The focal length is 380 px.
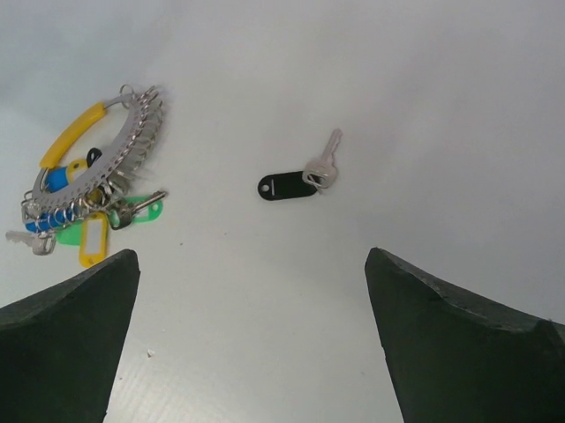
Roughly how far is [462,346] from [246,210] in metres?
0.227

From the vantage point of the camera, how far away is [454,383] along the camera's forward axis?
0.087 meters

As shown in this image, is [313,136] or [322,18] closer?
[313,136]

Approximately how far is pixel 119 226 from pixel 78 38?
0.727ft

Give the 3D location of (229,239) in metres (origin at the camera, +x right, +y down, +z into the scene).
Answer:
(-0.042, 0.022, 0.294)

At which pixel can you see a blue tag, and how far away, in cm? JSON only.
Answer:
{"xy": [57, 179], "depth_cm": 32.6}

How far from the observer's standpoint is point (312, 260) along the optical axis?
0.921 feet

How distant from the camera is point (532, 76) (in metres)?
0.301

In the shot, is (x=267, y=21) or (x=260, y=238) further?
(x=267, y=21)

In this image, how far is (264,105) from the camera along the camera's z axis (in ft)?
1.068

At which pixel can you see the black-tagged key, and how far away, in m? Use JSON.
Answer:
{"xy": [289, 185], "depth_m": 0.299}

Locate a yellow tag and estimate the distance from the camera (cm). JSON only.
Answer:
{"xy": [92, 242], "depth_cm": 30.6}

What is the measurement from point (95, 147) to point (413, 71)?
0.932 feet

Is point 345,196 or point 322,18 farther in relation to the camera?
point 322,18

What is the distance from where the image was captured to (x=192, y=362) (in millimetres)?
270

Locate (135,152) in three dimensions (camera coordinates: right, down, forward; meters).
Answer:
(-0.126, -0.050, 0.316)

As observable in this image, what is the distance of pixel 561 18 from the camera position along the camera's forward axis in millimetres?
312

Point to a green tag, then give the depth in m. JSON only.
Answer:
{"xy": [145, 212], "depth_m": 0.310}

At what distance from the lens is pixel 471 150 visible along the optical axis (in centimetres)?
29.0

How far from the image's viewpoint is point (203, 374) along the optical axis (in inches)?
10.50

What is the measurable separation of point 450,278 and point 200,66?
0.275 metres
